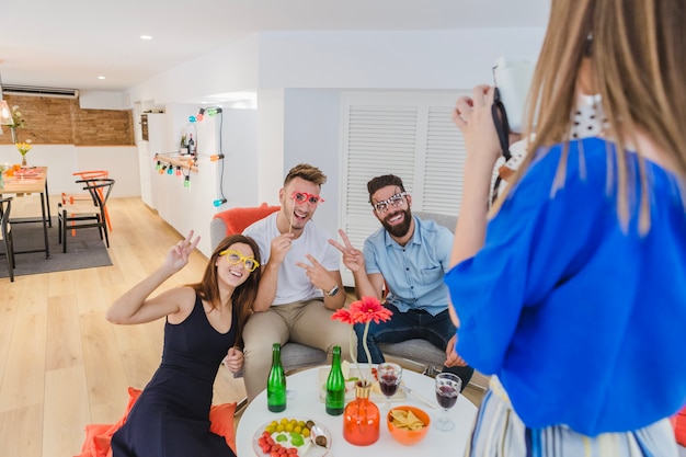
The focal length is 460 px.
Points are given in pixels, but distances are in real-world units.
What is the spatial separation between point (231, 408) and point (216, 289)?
478mm

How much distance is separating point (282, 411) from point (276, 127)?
2568 millimetres

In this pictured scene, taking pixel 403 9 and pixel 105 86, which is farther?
pixel 105 86

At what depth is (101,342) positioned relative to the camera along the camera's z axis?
3.12 meters

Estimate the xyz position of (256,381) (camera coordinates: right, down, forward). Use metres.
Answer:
(-0.39, 0.69, 2.07)

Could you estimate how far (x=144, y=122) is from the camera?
25.4 ft

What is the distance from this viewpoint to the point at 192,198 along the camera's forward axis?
16.6 feet

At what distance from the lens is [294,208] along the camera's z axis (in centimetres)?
235

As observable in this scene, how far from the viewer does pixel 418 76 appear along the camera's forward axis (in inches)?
132

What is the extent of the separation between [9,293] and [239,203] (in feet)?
6.78

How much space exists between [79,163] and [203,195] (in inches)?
234

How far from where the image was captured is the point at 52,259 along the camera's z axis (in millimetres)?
4902

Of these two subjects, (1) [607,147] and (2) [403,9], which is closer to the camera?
(1) [607,147]

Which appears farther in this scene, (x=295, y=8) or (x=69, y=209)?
(x=69, y=209)

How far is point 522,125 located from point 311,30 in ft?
10.0

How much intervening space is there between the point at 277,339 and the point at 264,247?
1.60 feet

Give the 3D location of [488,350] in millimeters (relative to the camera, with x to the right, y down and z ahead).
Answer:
(187, 157, 593)

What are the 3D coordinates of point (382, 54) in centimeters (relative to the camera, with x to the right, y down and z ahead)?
(29, -128, 337)

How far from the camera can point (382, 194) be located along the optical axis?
2336 mm

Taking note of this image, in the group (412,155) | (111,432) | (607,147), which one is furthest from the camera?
(412,155)

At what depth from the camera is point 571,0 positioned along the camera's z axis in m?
0.54

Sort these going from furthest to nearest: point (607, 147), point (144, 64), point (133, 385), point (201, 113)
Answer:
point (144, 64) > point (201, 113) > point (133, 385) > point (607, 147)

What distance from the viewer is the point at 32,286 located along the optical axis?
4.09 m
